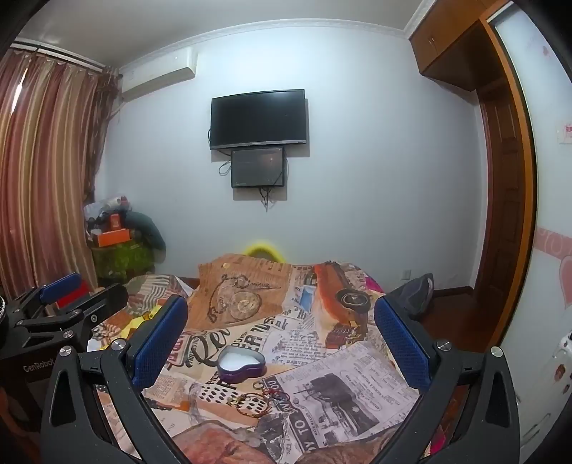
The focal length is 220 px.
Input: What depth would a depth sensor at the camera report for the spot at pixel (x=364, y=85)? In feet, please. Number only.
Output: 4.5
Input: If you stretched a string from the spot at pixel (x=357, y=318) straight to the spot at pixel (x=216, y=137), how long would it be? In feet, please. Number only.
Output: 4.9
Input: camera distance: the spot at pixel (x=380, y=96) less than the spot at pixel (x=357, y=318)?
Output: no
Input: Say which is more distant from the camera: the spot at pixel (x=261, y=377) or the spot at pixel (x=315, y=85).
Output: spot at pixel (x=315, y=85)
